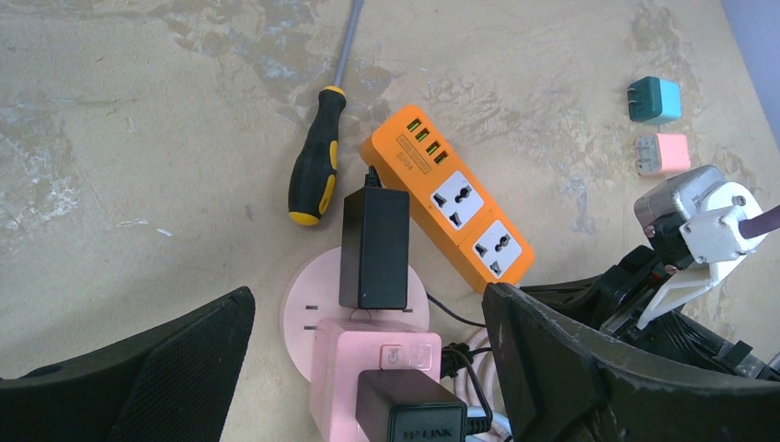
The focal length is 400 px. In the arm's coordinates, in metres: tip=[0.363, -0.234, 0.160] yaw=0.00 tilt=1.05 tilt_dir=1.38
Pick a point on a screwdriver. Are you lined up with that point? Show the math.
Screwdriver: pixel (313, 180)
Where the gripper would land, going straight down: (324, 291)
Error right in the picture ≈ -0.011 m
Error up in the picture ≈ 0.072 m
Picture right, in the arm's axes = (cos(yaw), sin(yaw)) = (cos(0.00), sin(0.00)) = (1.000, 0.000)
Picture up, in the arm's axes = (-sin(yaw), cos(yaw)) = (0.000, 1.000)
Move = error right × picture right + error up × picture up = -0.011 × (1.000, 0.000) + 0.072 × (0.000, 1.000) = (-0.011, 0.072) m
New position = tip + move = (0.363, -0.234) + (-0.011, 0.072) = (0.352, -0.162) m
Distance to move = √((-0.011)² + 0.072²) = 0.073 m
Lined up (within 0.02 m)? 0.073 ≥ 0.02, so no
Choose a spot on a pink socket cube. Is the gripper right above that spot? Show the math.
Pink socket cube: pixel (359, 345)
Where the gripper would land, going straight down: (324, 291)
Error right in the picture ≈ 0.009 m
Error up in the picture ≈ -0.027 m
Picture right, in the arm's axes = (cos(yaw), sin(yaw)) = (cos(0.00), sin(0.00)) = (1.000, 0.000)
Picture up, in the arm's axes = (-sin(yaw), cos(yaw)) = (0.000, 1.000)
Move = error right × picture right + error up × picture up = 0.009 × (1.000, 0.000) + (-0.027) × (0.000, 1.000) = (0.009, -0.027) m
New position = tip + move = (0.363, -0.234) + (0.009, -0.027) = (0.372, -0.261) m
Distance to move = √(0.009² + (-0.027)²) = 0.028 m
Lined up (within 0.02 m)? 0.028 ≥ 0.02, so no
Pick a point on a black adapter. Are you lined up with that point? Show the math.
Black adapter: pixel (374, 226)
Where the gripper would land, going straight down: (324, 291)
Error right in the picture ≈ 0.020 m
Error up in the picture ≈ 0.037 m
Picture right, in the arm's axes = (cos(yaw), sin(yaw)) = (cos(0.00), sin(0.00)) = (1.000, 0.000)
Picture up, in the arm's axes = (-sin(yaw), cos(yaw)) = (0.000, 1.000)
Move = error right × picture right + error up × picture up = 0.020 × (1.000, 0.000) + 0.037 × (0.000, 1.000) = (0.020, 0.037) m
New position = tip + move = (0.363, -0.234) + (0.020, 0.037) = (0.383, -0.197) m
Distance to move = √(0.020² + 0.037²) = 0.042 m
Lined up (within 0.02 m)? 0.042 ≥ 0.02, so no
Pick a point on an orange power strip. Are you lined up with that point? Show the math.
Orange power strip: pixel (459, 215)
Where the gripper would land, going straight down: (324, 291)
Error right in the picture ≈ 0.097 m
Error up in the picture ≈ 0.056 m
Picture right, in the arm's axes = (cos(yaw), sin(yaw)) = (cos(0.00), sin(0.00)) = (1.000, 0.000)
Picture up, in the arm's axes = (-sin(yaw), cos(yaw)) = (0.000, 1.000)
Move = error right × picture right + error up × picture up = 0.097 × (1.000, 0.000) + 0.056 × (0.000, 1.000) = (0.097, 0.056) m
New position = tip + move = (0.363, -0.234) + (0.097, 0.056) = (0.460, -0.178) m
Distance to move = √(0.097² + 0.056²) = 0.112 m
Lined up (within 0.02 m)? 0.112 ≥ 0.02, so no
